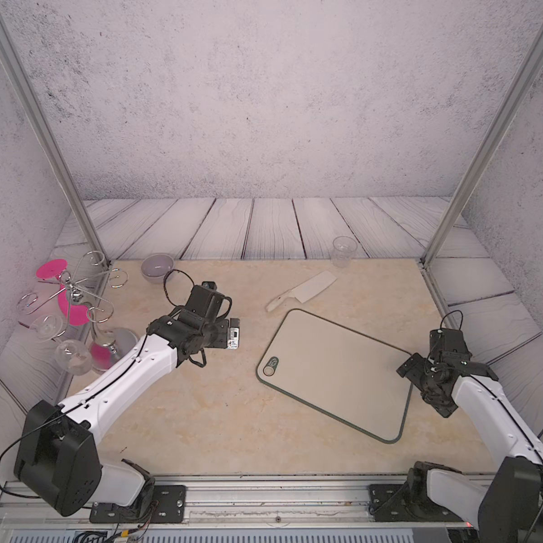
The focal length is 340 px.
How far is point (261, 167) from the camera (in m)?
1.00
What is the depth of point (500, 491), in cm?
41.9
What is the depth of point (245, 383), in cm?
93.7
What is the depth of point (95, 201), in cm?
108.7
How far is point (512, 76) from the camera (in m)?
0.82
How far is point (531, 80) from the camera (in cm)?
80.4
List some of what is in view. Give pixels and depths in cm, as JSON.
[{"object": "white cleaver knife", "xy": [303, 292], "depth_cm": 114.3}, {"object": "beige cutting board green rim", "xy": [351, 377], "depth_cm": 93.9}, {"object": "metal glass holder stand", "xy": [80, 286], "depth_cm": 78.3}, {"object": "aluminium front rail", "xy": [236, 506], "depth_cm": 75.7}, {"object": "clear plastic cup", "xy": [344, 246], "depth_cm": 122.1}]
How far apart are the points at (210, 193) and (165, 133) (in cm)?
21.6
